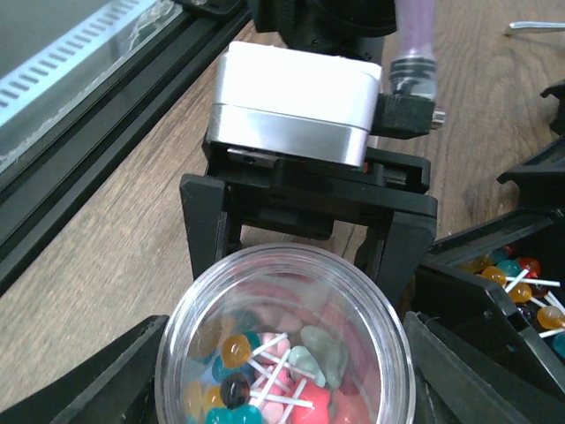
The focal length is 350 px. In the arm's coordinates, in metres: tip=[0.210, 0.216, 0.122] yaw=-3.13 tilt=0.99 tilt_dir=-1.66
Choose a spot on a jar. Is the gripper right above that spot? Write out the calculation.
Jar: pixel (298, 293)
Spot straight below the gripper: (276, 349)
Offset right in the image: about 0.005 m
Offset up in the image: about 0.014 m
Image right, in the arm's axes = (cos(yaw), sin(yaw)) = (cos(-3.13), sin(-3.13)) = (-1.000, -0.012)
Image up, in the arm's axes = (-sin(yaw), cos(yaw)) = (0.012, -1.000)
Move = offset right * image right + offset up * image up = 0.005 * (-1.000, -0.012) + 0.014 * (0.012, -1.000) = (-0.005, -0.014) m
New position = tip + move = (0.210, 0.216) + (-0.005, -0.014) = (0.205, 0.202) m
Distance to move = sqrt((-0.005)^2 + (-0.014)^2) = 0.015 m
Lined up (within 0.02 m)? 0.015 < 0.02, so yes
